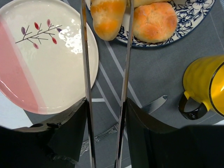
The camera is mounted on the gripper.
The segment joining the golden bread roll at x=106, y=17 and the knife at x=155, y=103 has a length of 6.8 in.
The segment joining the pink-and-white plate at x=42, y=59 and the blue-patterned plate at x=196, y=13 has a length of 10.9 in.
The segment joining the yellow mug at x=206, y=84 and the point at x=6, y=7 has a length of 13.4 in.
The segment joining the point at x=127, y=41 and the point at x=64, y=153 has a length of 7.8 in.
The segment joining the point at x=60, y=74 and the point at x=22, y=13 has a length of 4.9 in.
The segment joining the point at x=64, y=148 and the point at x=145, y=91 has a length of 8.0 in.
